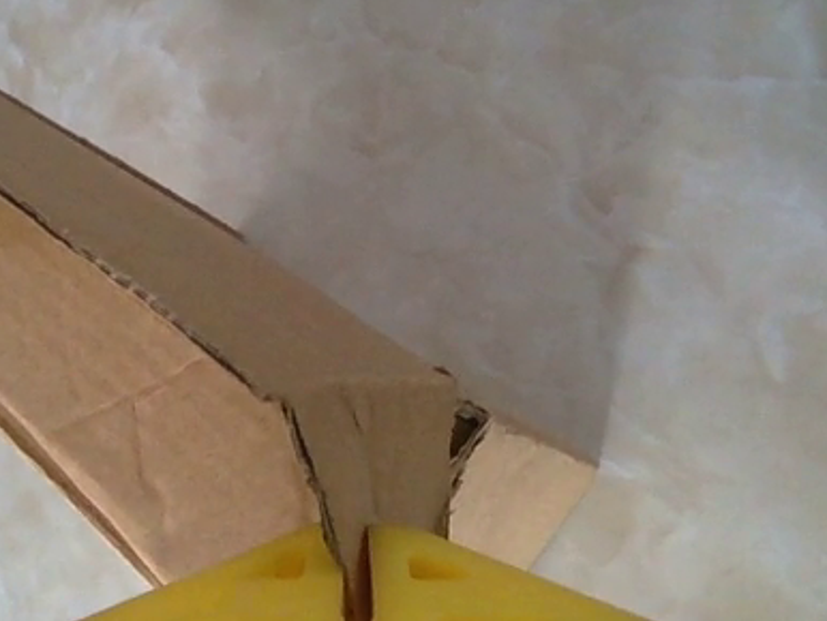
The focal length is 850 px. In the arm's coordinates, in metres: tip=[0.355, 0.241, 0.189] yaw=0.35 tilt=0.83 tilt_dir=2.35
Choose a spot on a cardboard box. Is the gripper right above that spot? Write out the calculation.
Cardboard box: at (191, 390)
Going straight down, the gripper lands at: (606, 523)
Error right in the picture: about -0.037 m
Error up in the picture: about 0.024 m
Picture right, in the arm's axes = (cos(yaw), sin(yaw)) = (cos(0.35), sin(0.35)) = (0.939, 0.343)
Picture up, in the arm's axes = (-sin(yaw), cos(yaw)) = (-0.343, 0.939)
Move = error right * picture right + error up * picture up = -0.037 * (0.939, 0.343) + 0.024 * (-0.343, 0.939) = (-0.043, 0.010) m
Goal = tip + move = (0.355, 0.241) + (-0.043, 0.010) = (0.312, 0.251) m
Length of the move = sqrt((-0.043)^2 + 0.010^2) = 0.044 m
Lined up (within 0.02 m)? 0.044 >= 0.02, so no
